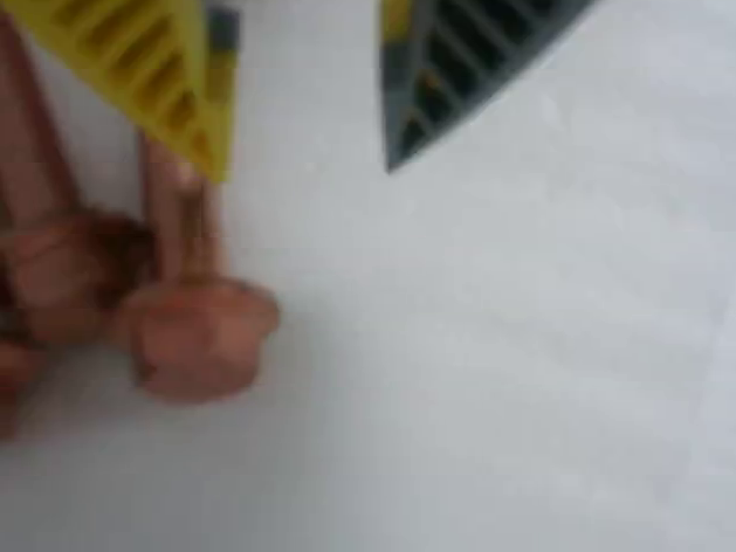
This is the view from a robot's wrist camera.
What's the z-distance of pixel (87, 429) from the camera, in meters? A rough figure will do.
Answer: approximately 0.18 meters
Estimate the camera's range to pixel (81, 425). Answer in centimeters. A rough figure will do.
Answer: approximately 18 centimeters
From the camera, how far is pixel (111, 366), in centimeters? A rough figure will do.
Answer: approximately 18 centimeters
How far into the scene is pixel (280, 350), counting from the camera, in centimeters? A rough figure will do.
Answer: approximately 17 centimeters
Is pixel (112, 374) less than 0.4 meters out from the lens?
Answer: yes
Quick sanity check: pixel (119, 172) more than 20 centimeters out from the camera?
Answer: no
